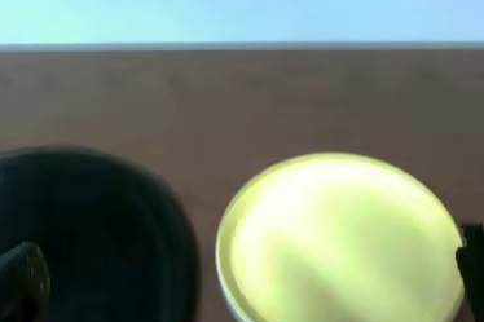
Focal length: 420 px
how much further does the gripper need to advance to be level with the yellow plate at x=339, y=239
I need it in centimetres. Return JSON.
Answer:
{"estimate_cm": 20.3}
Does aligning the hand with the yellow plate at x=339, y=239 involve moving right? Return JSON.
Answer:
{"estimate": true}
